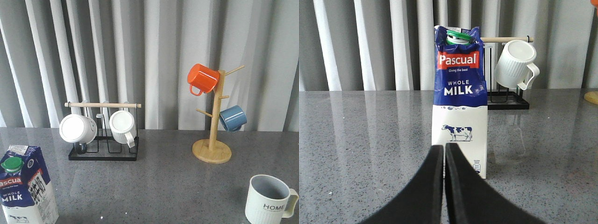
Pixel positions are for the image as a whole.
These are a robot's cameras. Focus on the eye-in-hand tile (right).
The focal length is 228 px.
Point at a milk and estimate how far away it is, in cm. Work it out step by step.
Pixel: (459, 102)
Edge pixels: (433, 101), (487, 102)
Size in the image = sqrt((487 - 433)^2 + (102 - 101)^2) = 54 px
True size ≈ 6.5 cm
Distance = focal length * true size / size in the image = 228 * 6.5 / 54 = 27.4 cm
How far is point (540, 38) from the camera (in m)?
0.753
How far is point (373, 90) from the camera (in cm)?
75.9
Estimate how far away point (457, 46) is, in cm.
26.4
